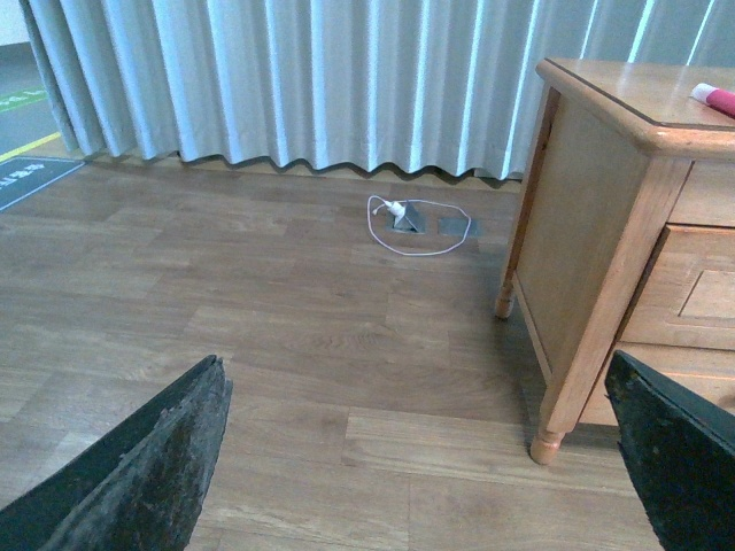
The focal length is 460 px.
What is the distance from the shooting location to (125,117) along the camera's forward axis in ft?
5.519

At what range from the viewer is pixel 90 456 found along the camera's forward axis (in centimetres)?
6.7

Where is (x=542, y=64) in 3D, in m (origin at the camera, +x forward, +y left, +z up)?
(0.731, -0.282, 0.349)

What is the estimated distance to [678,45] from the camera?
1288 millimetres

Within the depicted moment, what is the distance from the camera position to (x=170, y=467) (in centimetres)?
7.5

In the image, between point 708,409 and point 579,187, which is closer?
point 708,409

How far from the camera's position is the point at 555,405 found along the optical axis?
2.035 feet

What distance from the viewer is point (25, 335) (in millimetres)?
924

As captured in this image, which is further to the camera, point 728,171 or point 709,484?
point 728,171

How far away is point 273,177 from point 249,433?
1.144 meters

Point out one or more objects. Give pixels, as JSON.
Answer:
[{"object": "white cable", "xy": [414, 217]}]

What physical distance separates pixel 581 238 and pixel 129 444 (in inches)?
23.53

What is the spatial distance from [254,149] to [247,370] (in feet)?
3.583

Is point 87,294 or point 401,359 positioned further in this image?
point 87,294

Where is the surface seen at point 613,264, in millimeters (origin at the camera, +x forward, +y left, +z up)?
(483, -261, 19)

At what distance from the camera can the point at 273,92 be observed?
1.542 m

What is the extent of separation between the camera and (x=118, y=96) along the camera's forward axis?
1.629m

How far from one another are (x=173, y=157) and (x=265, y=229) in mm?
734
